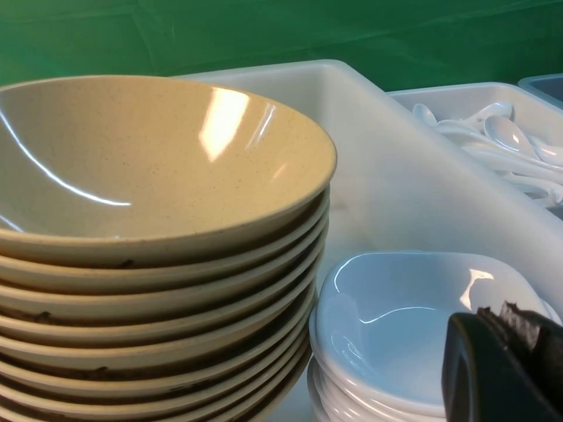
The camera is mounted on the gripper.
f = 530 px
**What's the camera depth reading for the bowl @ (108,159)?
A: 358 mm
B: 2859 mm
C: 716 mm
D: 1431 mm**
A: 358 mm

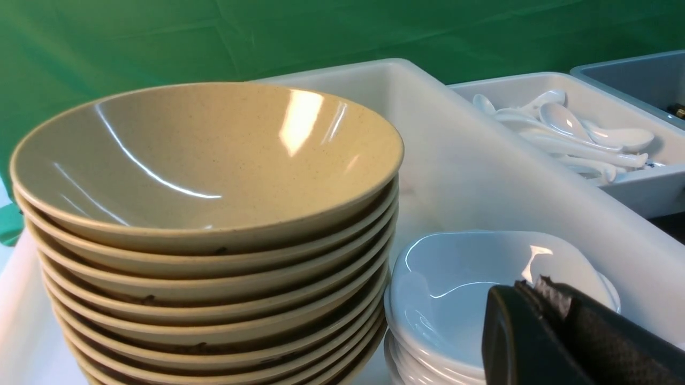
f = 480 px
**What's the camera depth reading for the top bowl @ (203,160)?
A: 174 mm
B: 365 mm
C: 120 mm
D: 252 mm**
B: 365 mm

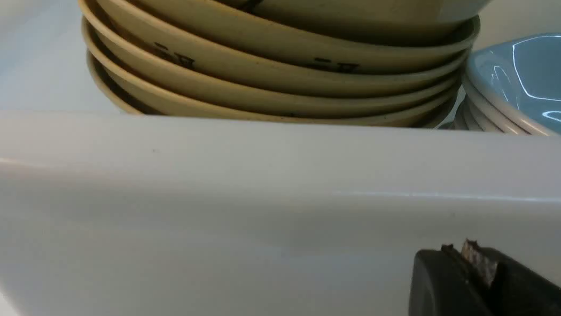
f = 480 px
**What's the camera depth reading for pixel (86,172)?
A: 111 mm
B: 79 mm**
A: 111 mm

